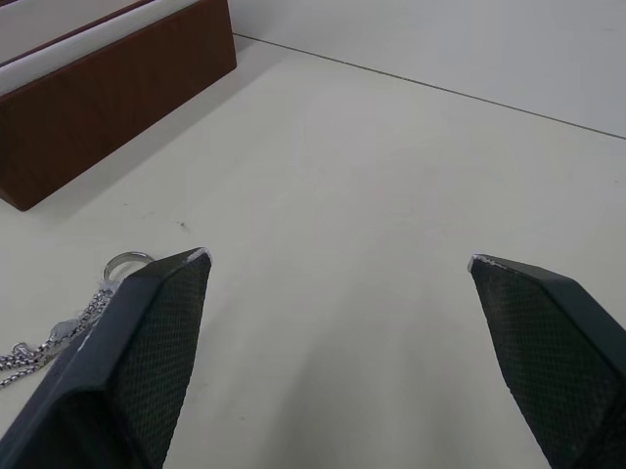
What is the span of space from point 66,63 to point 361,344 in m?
0.18

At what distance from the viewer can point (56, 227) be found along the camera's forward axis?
0.577ft

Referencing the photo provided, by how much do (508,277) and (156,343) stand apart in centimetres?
7.3

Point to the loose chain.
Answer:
[59, 338]

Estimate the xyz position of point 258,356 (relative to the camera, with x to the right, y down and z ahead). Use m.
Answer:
(-0.018, 0.042, 0.131)

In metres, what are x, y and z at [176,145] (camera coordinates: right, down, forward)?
(-0.076, -0.050, 0.215)

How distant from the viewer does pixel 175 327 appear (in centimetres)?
7.6

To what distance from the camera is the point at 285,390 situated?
125 millimetres

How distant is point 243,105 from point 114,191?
0.10 metres

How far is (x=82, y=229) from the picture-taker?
0.17 metres

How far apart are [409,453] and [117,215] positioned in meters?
0.16

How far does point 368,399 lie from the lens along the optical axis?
0.12 meters

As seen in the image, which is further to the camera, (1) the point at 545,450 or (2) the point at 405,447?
(2) the point at 405,447

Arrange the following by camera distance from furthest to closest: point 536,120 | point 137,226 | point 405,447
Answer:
1. point 536,120
2. point 137,226
3. point 405,447

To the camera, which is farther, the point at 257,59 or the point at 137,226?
the point at 257,59

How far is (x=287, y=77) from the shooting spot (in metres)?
0.26

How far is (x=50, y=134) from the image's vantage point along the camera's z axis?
17.9 cm

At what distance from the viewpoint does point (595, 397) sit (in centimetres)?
6.0
